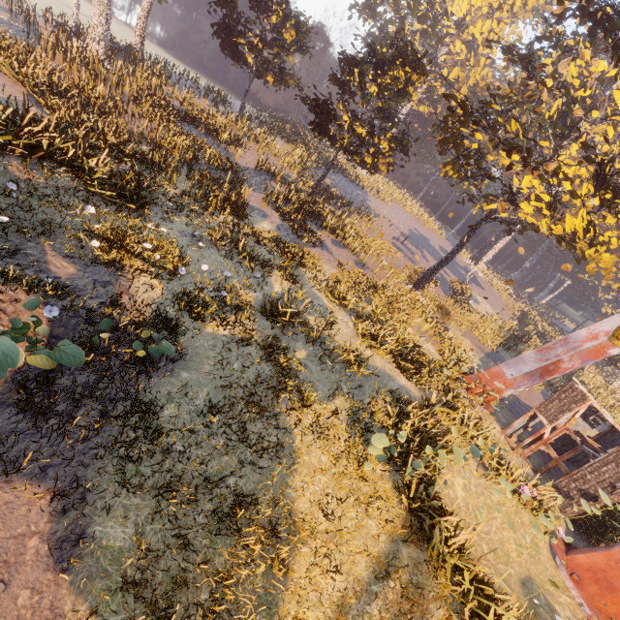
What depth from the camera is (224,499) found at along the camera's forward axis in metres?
6.63

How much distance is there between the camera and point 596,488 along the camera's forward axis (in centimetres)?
1159

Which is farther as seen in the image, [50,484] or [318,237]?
[318,237]

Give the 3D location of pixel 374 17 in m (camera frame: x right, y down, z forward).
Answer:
(8.99, -40.78, 43.28)

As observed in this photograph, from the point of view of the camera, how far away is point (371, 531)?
7.38 m

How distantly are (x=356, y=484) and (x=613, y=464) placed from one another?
10.7 meters

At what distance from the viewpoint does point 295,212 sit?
21719 mm

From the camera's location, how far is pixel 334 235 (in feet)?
75.7

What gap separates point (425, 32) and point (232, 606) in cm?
5363

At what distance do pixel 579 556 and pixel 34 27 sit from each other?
137ft

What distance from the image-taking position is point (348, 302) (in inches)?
625

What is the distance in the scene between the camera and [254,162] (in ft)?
82.7

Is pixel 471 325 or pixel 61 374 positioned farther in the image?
pixel 471 325

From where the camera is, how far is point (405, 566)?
6699 millimetres

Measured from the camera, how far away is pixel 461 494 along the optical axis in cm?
1038

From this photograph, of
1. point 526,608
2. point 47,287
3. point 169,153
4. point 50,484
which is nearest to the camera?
point 50,484

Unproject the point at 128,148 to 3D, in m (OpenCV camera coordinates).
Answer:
(-8.74, -7.76, 14.92)

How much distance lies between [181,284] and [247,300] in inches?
95.8

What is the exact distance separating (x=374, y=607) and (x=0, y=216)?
12.3 meters

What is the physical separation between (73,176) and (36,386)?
7.79 metres

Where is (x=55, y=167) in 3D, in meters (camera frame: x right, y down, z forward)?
(-8.13, -4.57, 9.91)

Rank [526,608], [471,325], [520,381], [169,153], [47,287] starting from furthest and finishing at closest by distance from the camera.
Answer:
[471,325] > [169,153] > [520,381] > [526,608] > [47,287]

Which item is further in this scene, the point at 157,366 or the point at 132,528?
the point at 157,366
